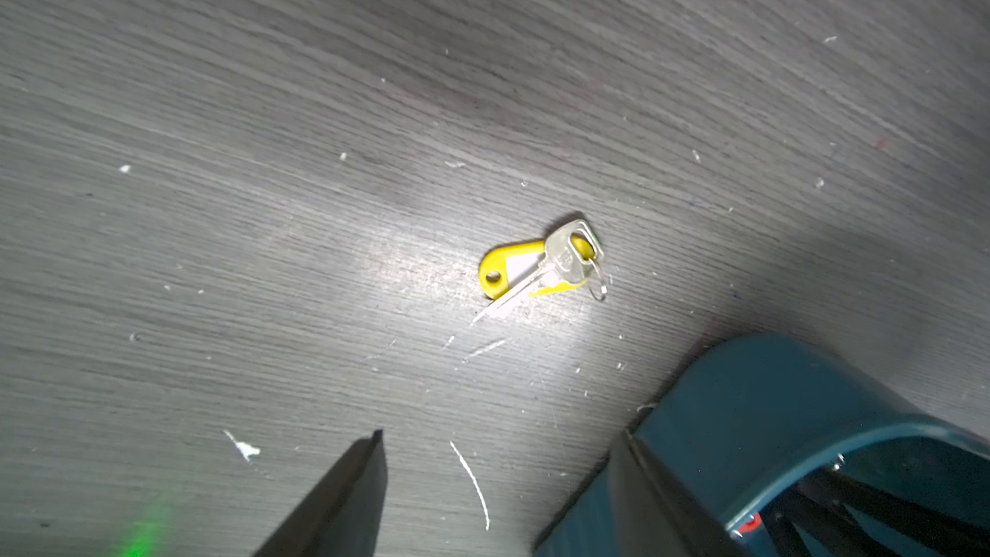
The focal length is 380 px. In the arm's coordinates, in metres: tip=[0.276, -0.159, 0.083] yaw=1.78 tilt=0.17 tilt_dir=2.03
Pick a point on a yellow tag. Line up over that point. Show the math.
Yellow tag: pixel (509, 262)
Where the gripper would land: (460, 304)
Offset right in the picture ≈ 0.020 m
Offset up in the picture ≈ 0.018 m
Picture right, in the arm's axes = (cos(yaw), sin(yaw)) = (cos(1.78), sin(1.78)) = (-0.208, 0.978)
Picture up, in the arm's axes = (-sin(yaw), cos(yaw)) = (-0.978, -0.208)
Move = offset right × picture right + offset up × picture up = 0.020 × (-0.208, 0.978) + 0.018 × (-0.978, -0.208) = (-0.022, 0.016) m
Target = tip + move = (0.276, -0.159) + (-0.022, 0.016) = (0.254, -0.143) m
Distance to move = √((-0.022)² + 0.016²) = 0.027 m
Lined up before the move (within 0.02 m)? 0.027 ≥ 0.02, so no
